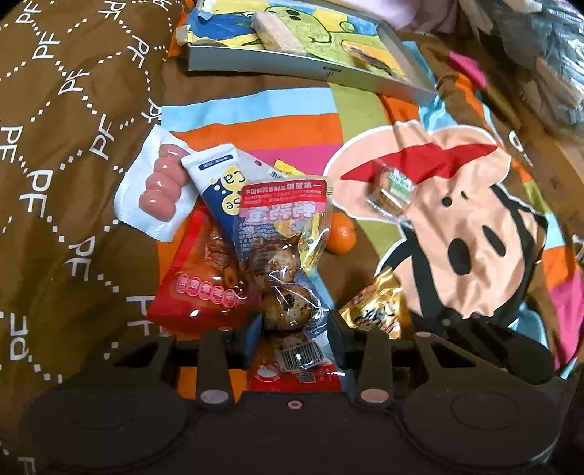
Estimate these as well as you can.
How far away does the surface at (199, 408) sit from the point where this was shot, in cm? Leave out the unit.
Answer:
5.5
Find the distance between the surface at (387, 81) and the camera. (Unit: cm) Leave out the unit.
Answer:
29.6
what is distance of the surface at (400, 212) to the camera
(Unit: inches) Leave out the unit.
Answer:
11.3
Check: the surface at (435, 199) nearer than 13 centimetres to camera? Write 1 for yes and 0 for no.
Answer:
0
